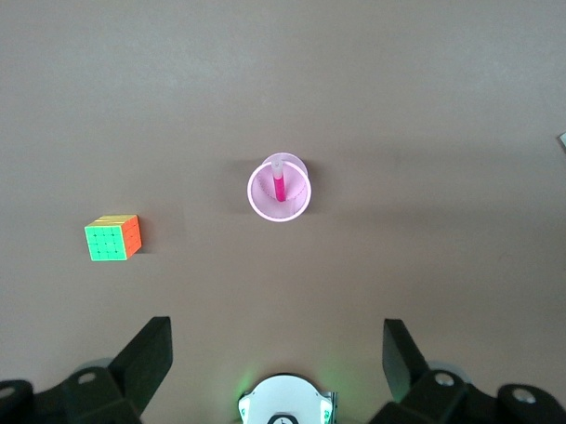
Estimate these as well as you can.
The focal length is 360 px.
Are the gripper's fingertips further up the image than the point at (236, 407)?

Yes

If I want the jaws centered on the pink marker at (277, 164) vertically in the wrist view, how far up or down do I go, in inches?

Up: 3.5 in

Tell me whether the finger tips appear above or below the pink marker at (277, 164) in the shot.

Below

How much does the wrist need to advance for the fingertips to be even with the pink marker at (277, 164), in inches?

13.3 in

